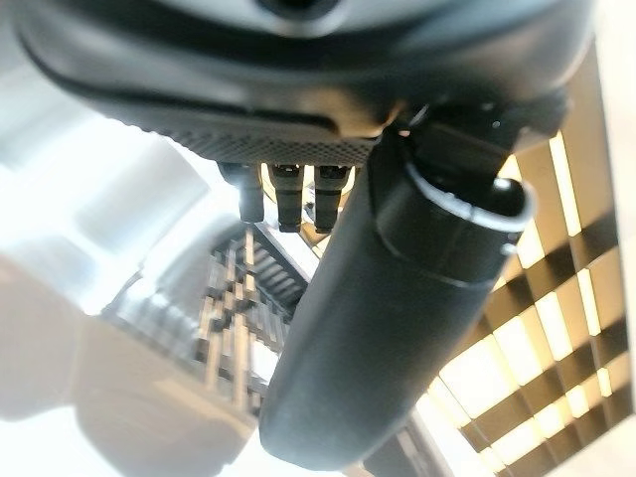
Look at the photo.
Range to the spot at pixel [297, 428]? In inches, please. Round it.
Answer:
About 3 in.
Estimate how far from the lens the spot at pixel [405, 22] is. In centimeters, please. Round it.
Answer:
It's roughly 4 cm from the lens.
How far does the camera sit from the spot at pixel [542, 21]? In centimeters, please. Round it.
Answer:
The camera is 4 cm from the spot at pixel [542, 21].
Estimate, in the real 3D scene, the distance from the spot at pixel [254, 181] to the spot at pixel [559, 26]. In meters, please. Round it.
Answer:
Close to 0.13 m.
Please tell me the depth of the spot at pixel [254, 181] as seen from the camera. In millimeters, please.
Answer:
152 mm.
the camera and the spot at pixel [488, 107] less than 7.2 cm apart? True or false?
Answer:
True
